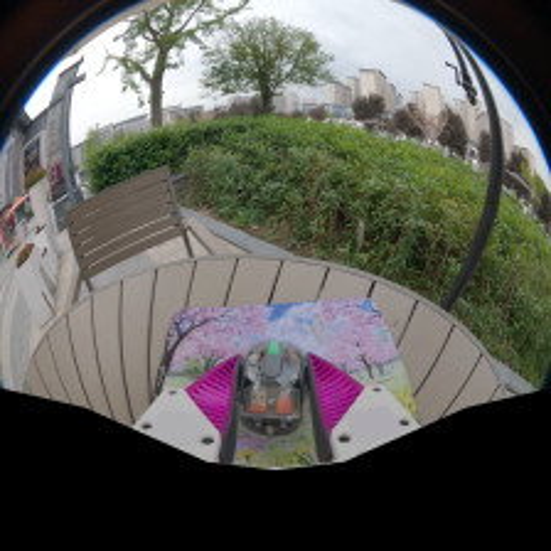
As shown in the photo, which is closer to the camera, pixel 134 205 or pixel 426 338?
pixel 426 338

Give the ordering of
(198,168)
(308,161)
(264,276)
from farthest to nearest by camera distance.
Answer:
(198,168)
(308,161)
(264,276)

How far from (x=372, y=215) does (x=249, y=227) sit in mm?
1151

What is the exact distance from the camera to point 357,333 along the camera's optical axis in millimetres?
227

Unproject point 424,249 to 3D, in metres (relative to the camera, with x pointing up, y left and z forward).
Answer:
(0.158, -0.936, 1.113)

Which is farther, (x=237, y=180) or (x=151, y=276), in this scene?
(x=237, y=180)

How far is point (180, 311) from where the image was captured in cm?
26.2

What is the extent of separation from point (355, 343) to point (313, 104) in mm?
6598

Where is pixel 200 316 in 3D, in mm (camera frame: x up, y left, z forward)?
(-51, 94, 253)

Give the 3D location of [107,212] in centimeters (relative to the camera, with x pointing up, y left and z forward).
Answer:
(23.7, 64.4, 60.0)

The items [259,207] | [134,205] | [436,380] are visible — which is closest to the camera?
[436,380]

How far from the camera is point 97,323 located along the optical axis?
239 mm

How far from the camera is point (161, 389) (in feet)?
0.576

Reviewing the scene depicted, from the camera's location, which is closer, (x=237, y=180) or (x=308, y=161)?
(x=308, y=161)

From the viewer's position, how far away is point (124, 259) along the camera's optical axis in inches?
26.69

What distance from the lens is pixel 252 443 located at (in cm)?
14.1

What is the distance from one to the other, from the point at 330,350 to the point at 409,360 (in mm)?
96

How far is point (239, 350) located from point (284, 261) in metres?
0.165

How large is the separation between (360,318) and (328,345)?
5.7 centimetres

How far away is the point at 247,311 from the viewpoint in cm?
25.9

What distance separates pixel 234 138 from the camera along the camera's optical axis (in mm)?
2374

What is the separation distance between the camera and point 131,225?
2.193 feet

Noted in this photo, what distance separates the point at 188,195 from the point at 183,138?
3.623 feet
